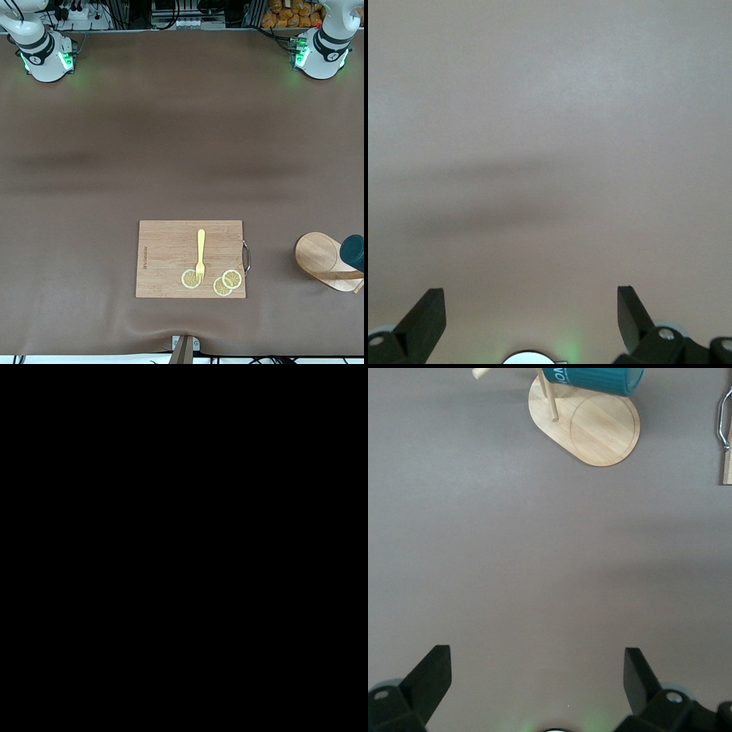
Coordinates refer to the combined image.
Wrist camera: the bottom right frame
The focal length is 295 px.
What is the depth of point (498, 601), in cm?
62.9
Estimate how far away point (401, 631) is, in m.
0.65
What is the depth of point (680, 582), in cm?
60.6
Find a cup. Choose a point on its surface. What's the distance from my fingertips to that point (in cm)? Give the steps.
Where the fingertips would meet: pixel (538, 664), depth ≈ 16.4 cm
Cup: pixel (599, 379), depth ≈ 29.8 cm
Ahead = object depth - fingertip depth = 29.8 - 16.4 = 13.4 cm
Right of the fingertips ≈ 5.4 cm
Down from the fingertips ≈ -24.0 cm
Distance = sqrt(ahead^2 + right^2 + down^2) = sqrt(13.4^2 + 5.4^2 + (-24.0)^2) = 28.0 cm
